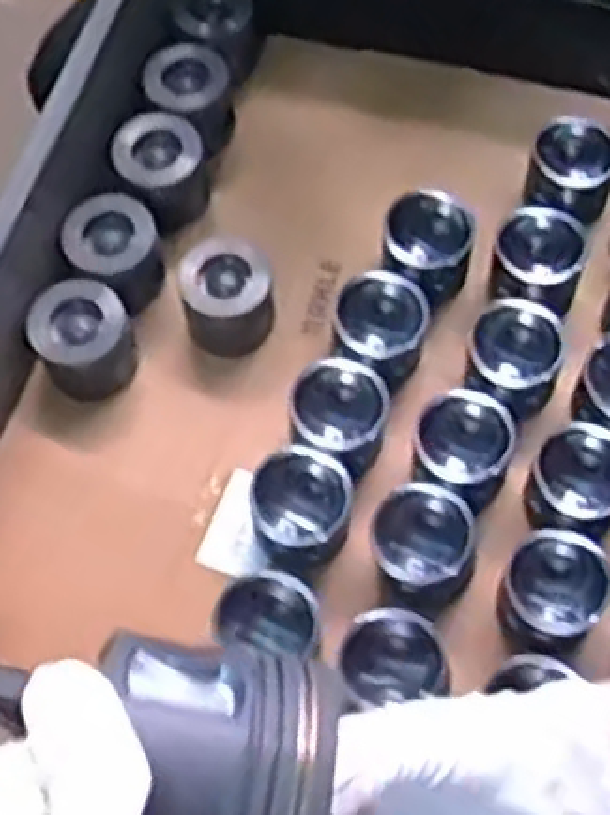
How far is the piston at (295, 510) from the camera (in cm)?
100.3
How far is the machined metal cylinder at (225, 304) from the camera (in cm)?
108.0
